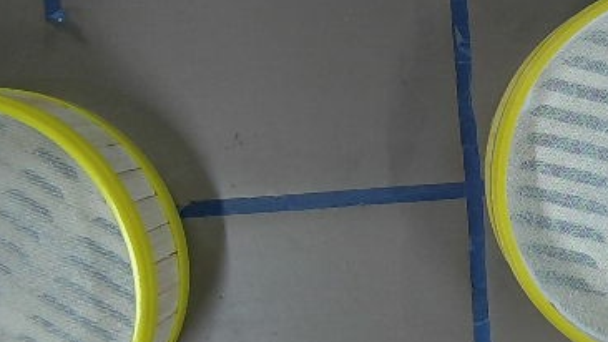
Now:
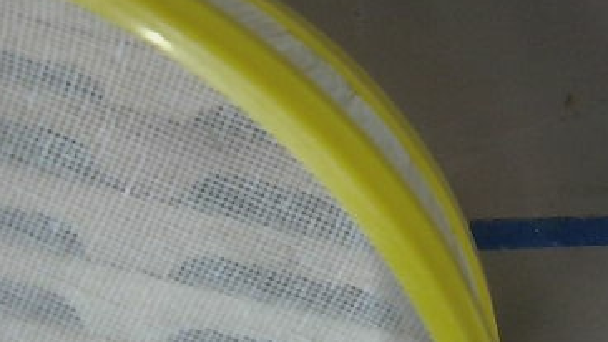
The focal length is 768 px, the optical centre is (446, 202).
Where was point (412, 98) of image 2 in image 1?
[154, 137]
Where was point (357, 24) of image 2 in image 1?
[124, 101]
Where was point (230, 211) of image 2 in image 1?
[30, 183]
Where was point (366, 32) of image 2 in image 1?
[129, 105]
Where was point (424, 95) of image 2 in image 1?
[160, 135]
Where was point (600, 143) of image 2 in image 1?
[254, 157]
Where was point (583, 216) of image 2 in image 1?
[249, 197]
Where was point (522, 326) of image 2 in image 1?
[222, 258]
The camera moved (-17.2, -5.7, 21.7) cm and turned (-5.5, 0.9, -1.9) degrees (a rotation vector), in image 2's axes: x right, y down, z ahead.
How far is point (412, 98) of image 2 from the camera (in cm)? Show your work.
Match in image 1: (154, 137)
Lens distortion: small
Corrected for the turn = (154, 137) rotated by (5.5, -0.9, 1.9) degrees = (140, 51)
Shift in x = 140 − 412 = -272 px
Pixels from centre = 140 − 446 = -306 px
Depth = (focal length × move right − pixels from centre × move ahead) ÷ shift = (768 × (-17.2) − (-306) × 21.7) ÷ (-272) = (-13209.6 − (-6640.2)) ÷ (-272) = -6569.4 ÷ (-272) = 24.2 cm
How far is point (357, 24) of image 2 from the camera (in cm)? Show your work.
Match in image 1: (124, 101)
Lens distortion: small
Corrected for the turn = (124, 101) rotated by (5.5, -0.9, 1.9) degrees = (109, 13)
Shift in x = 109 − 357 = -248 px
Pixels from centre = 109 − 446 = -337 px
Depth = (focal length × move right − pixels from centre × move ahead) ÷ shift = (768 × (-17.2) − (-337) × 21.7) ÷ (-248) = (-13209.6 − (-7312.9)) ÷ (-248) = -5896.7 ÷ (-248) = 23.8 cm
